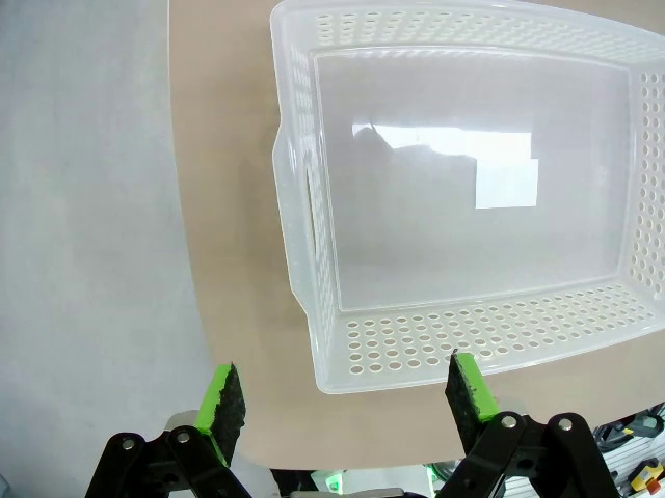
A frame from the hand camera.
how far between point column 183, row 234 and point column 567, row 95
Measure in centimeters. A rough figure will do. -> About 111 cm
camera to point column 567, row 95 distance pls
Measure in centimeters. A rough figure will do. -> About 22 cm
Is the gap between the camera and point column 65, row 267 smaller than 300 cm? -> Yes
